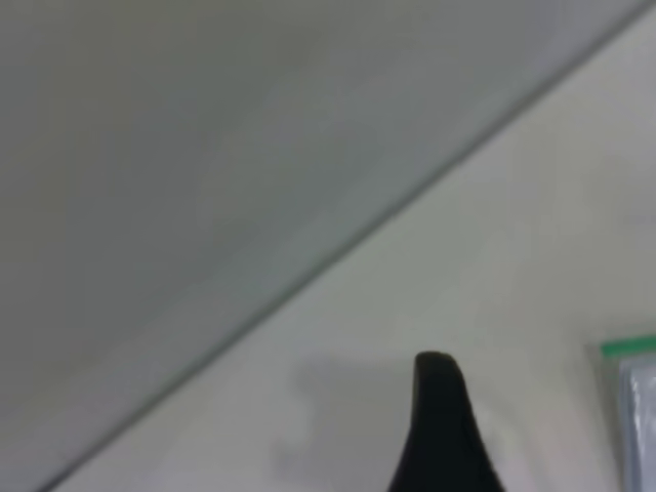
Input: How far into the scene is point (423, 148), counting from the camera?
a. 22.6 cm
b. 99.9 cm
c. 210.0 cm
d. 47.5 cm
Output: d
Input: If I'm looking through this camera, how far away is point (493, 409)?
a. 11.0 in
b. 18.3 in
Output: b
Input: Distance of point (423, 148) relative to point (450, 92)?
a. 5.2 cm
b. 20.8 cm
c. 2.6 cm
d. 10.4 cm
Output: a
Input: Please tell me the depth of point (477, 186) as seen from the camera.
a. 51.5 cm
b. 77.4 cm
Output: a
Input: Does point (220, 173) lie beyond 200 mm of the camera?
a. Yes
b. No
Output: a
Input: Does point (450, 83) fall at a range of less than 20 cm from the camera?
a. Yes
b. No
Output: b
